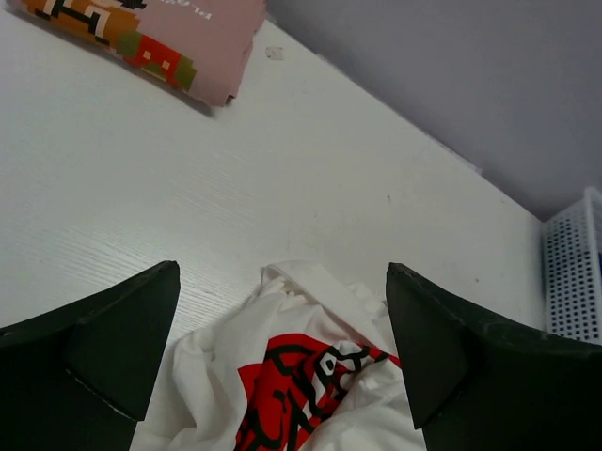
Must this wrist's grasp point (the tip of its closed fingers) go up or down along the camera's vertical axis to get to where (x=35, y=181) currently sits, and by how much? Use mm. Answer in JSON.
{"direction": "up", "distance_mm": 59}

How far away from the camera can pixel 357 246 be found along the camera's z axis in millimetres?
487

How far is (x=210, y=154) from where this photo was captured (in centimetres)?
42.1

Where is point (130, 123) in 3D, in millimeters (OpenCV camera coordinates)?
(-172, -111, 385)

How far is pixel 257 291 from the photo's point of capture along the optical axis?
15.61 inches

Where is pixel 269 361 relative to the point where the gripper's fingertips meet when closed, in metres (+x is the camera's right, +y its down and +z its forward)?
(-0.015, 0.092, 0.153)

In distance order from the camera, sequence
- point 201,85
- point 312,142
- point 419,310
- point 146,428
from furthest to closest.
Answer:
1. point 312,142
2. point 201,85
3. point 146,428
4. point 419,310

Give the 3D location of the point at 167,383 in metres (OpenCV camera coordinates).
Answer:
(-0.112, 0.137, 0.325)

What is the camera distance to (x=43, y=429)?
74 mm

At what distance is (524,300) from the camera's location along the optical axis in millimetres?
638

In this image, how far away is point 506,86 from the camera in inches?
22.03

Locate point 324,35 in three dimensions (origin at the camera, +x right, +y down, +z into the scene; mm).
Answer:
(48, -300, 567)

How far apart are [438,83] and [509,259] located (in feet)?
1.094

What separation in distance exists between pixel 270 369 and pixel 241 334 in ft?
0.125

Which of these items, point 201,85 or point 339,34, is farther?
point 339,34

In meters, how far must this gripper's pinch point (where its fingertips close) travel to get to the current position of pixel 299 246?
0.293

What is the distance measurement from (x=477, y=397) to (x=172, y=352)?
1.022 feet

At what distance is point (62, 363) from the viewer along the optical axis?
77mm

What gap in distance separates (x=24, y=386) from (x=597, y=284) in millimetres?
732

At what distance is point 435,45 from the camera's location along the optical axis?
1.756ft

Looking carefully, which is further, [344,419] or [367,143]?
[367,143]

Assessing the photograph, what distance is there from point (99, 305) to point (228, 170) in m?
0.342

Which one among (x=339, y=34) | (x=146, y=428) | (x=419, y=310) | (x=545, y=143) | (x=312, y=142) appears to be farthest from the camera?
(x=545, y=143)

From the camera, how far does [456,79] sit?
1.877 feet

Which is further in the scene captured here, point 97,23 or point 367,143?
point 367,143

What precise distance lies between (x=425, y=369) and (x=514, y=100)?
24.18 inches

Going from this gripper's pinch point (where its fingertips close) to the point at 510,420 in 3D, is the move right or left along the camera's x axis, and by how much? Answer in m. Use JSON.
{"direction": "right", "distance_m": 0.044}
